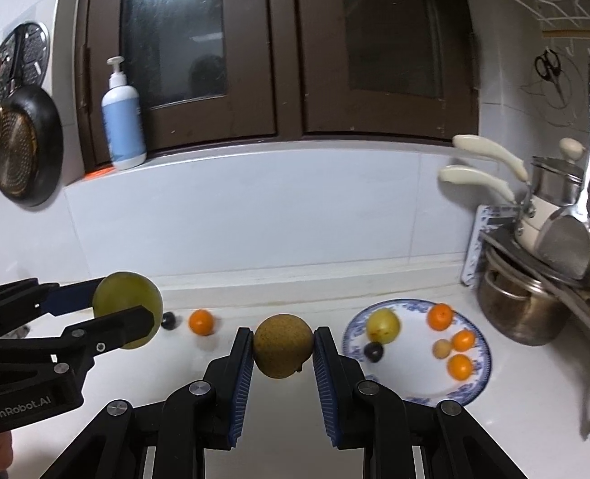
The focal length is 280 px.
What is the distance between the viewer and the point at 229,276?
0.43m

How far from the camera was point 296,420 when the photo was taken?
0.25m

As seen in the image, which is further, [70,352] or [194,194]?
[194,194]

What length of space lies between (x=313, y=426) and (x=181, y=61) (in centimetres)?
53.5

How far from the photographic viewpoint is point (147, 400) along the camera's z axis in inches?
10.38

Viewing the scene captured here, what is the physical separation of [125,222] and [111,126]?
15.4 cm

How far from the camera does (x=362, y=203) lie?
1.332ft

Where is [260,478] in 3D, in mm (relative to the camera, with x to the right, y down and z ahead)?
(-30, 221, 188)

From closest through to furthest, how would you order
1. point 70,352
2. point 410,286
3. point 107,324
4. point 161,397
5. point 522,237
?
point 70,352 → point 107,324 → point 161,397 → point 522,237 → point 410,286

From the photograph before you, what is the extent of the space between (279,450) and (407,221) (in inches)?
14.59

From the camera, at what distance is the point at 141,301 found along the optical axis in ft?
0.44

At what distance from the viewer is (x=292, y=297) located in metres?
0.44

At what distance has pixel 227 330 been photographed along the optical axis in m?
0.39

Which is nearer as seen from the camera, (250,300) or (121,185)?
(121,185)

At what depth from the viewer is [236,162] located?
0.36 meters

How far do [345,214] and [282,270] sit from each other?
0.13 metres

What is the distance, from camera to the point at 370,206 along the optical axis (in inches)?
16.10

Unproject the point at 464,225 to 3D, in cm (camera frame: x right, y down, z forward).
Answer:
(30.6, -3.1, 43.8)

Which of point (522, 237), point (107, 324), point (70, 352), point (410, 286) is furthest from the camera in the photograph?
point (410, 286)

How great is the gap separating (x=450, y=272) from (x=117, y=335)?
51.2 centimetres

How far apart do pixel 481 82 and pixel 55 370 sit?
643mm

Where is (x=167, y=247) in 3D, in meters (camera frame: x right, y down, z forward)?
(-0.198, 0.011, 0.403)
